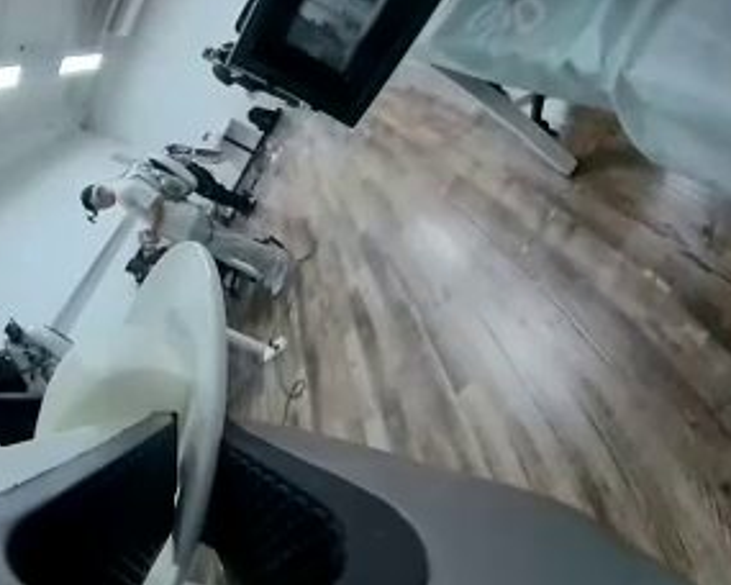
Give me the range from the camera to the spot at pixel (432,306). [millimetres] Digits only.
1532
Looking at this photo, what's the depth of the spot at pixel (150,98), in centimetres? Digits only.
427.5
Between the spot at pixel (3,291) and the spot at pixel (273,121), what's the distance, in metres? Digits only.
3.988
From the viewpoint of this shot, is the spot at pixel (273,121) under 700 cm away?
yes
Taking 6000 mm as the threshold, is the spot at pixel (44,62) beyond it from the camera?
no
